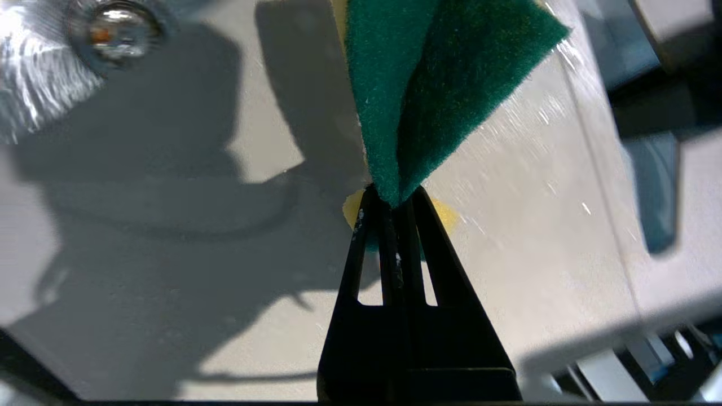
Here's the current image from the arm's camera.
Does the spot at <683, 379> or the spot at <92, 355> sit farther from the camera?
the spot at <683, 379>
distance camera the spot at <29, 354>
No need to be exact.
26 centimetres
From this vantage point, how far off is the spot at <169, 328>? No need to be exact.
29 centimetres
